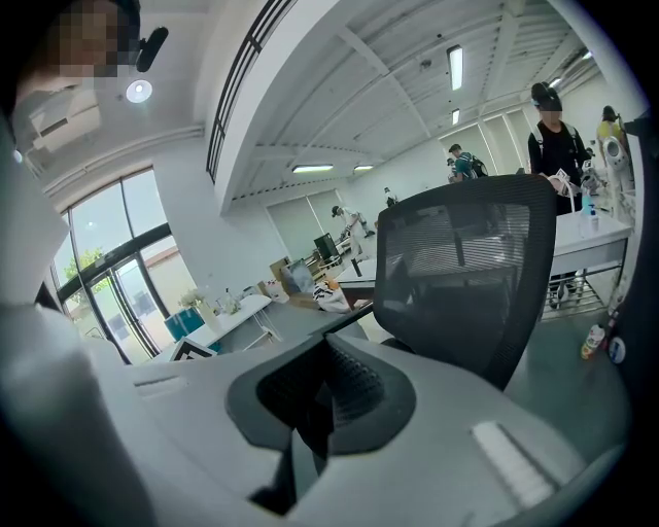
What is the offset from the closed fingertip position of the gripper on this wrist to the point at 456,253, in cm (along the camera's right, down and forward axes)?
(25.7, -6.5, 14.2)

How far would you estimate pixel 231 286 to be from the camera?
340.8cm

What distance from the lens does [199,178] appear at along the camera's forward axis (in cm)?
297.7

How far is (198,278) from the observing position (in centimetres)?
297.9

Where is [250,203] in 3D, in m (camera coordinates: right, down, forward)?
(-2.056, -1.546, 3.887)

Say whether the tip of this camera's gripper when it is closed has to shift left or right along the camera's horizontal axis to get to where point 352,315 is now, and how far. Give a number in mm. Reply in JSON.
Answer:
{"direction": "right", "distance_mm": 110}

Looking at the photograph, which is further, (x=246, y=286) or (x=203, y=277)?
(x=246, y=286)

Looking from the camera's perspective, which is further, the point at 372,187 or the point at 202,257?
the point at 372,187

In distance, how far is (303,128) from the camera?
2096mm

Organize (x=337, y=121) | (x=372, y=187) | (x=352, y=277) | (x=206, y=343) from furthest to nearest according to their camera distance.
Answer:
(x=372, y=187) → (x=337, y=121) → (x=352, y=277) → (x=206, y=343)

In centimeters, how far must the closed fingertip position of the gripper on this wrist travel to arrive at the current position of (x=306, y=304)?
276.0

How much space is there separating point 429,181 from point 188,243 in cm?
650.4

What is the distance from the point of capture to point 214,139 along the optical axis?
2.237m

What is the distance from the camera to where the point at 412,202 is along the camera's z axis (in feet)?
1.152

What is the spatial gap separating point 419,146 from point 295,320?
17.904 feet

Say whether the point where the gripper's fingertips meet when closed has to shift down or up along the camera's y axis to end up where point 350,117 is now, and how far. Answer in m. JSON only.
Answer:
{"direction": "up", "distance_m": 2.601}

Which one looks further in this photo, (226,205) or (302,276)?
(302,276)

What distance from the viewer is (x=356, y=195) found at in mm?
5244

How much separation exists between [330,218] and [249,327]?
4.370 m

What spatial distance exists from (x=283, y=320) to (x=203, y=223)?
9.710ft

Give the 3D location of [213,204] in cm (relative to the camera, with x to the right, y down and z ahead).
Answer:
(-276.8, -137.1, 324.7)

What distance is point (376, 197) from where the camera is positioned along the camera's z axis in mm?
4864

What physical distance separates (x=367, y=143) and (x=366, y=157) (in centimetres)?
65.1

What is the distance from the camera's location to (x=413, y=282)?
39.1cm

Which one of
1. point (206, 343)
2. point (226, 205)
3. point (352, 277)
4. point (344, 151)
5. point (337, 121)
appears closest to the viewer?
point (206, 343)

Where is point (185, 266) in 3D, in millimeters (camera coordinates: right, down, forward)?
(-3204, 141, 2865)

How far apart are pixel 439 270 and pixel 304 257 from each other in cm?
464.0
